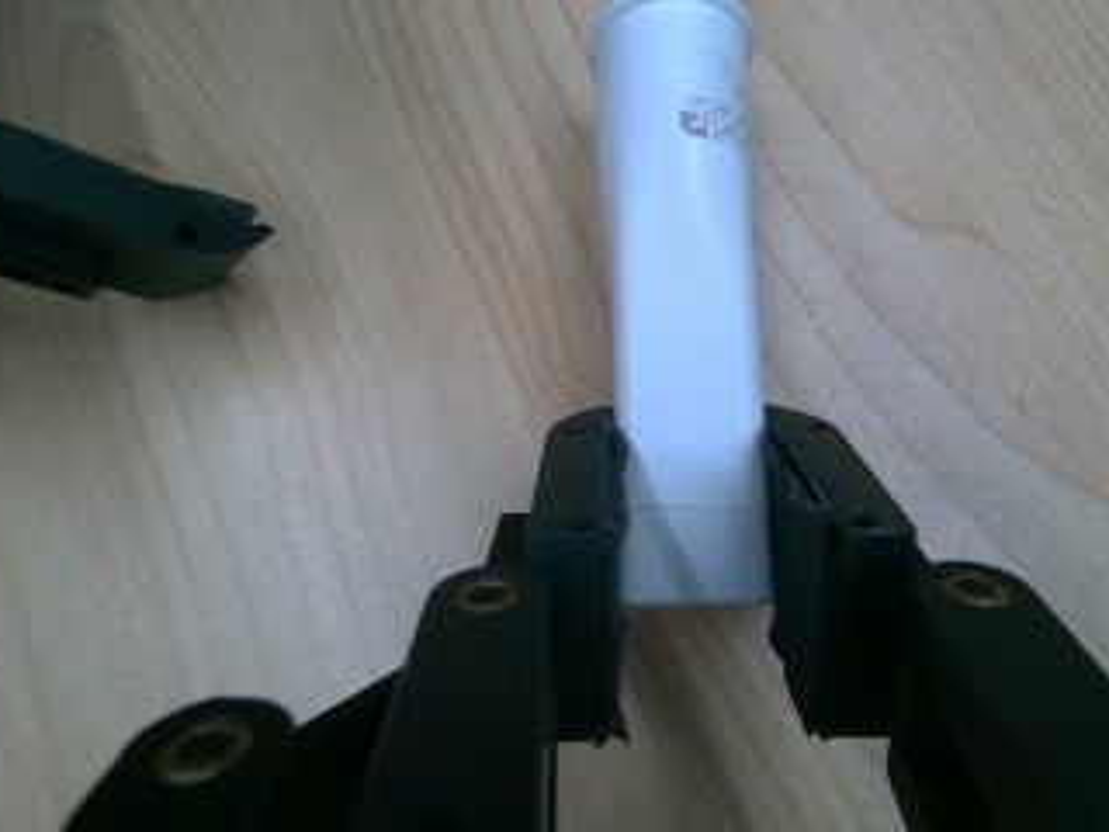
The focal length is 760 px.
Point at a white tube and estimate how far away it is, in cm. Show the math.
Pixel: (680, 261)
Opposite edges: (613, 304), (752, 299)
Size in the image = √((752 - 613)² + (304 - 299)²) = 139 px
True size ≈ 1.6 cm
Depth = focal length × true size / size in the image = 760 × 1.6 / 139 = 8.7 cm
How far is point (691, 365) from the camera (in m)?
0.082
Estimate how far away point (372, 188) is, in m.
0.129
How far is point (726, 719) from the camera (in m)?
0.108
